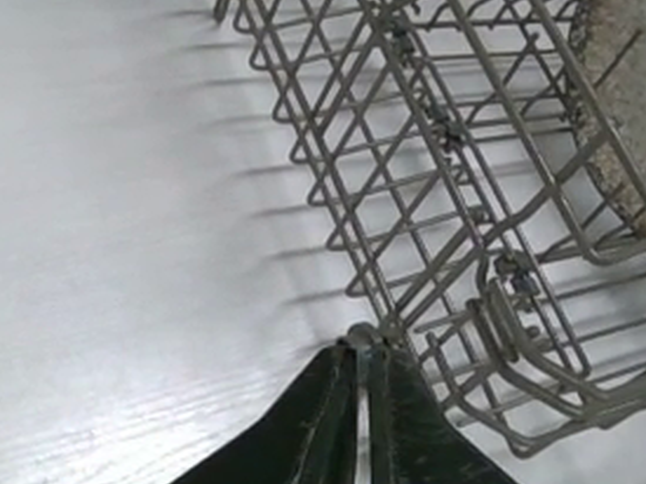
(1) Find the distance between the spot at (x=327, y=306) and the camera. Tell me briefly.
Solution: That's 520 mm.
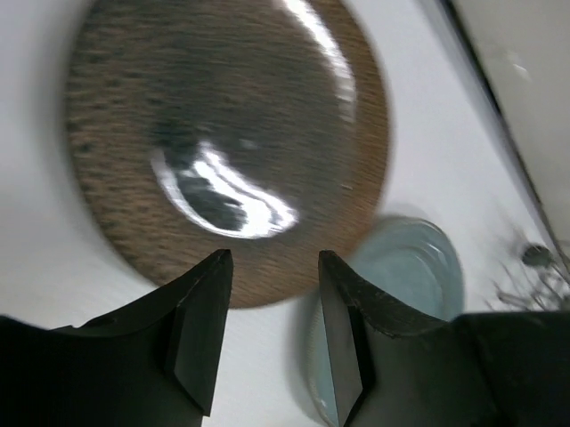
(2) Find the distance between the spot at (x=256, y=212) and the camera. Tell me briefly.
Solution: That's 259 mm.
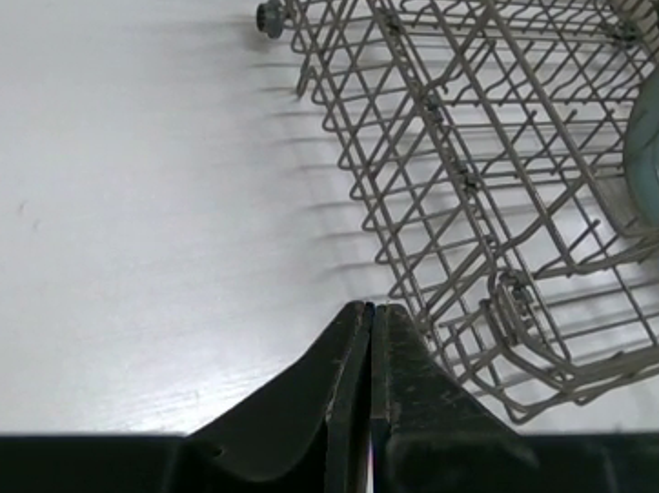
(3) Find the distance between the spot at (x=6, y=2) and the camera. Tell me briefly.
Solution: That's 597 mm.
